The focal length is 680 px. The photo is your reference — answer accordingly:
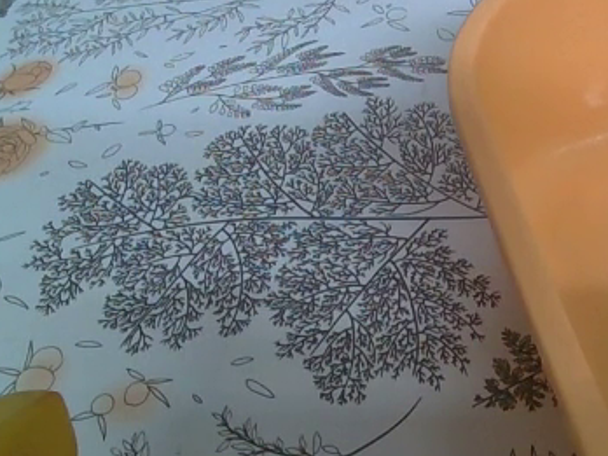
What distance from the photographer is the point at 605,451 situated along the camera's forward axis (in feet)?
0.302

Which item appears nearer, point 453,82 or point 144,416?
point 453,82

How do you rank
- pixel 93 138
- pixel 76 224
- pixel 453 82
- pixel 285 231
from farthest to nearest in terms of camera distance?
pixel 93 138 → pixel 76 224 → pixel 285 231 → pixel 453 82

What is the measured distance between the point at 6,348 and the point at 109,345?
0.031 meters

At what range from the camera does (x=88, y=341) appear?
20.4 centimetres

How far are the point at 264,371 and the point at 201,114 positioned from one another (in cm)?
10.5

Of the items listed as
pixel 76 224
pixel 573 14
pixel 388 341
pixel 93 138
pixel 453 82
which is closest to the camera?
pixel 453 82

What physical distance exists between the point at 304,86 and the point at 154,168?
6.0cm

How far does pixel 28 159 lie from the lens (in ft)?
0.836

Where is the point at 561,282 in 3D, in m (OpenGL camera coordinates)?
(0.069, -0.015, -0.177)

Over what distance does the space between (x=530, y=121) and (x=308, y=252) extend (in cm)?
7.5

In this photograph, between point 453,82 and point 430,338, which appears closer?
point 453,82

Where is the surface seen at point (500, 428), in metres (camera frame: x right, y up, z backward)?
(0.047, -0.048, -0.162)

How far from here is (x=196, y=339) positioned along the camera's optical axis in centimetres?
19.6

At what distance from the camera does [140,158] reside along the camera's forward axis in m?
0.243

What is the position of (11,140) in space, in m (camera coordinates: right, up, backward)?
(-0.106, 0.033, -0.263)

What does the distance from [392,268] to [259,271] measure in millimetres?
39

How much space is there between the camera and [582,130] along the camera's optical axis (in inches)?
7.62

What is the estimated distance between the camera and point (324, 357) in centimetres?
18.4

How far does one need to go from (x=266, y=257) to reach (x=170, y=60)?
0.354 ft

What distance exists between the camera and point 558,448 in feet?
0.514

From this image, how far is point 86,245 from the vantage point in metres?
0.225
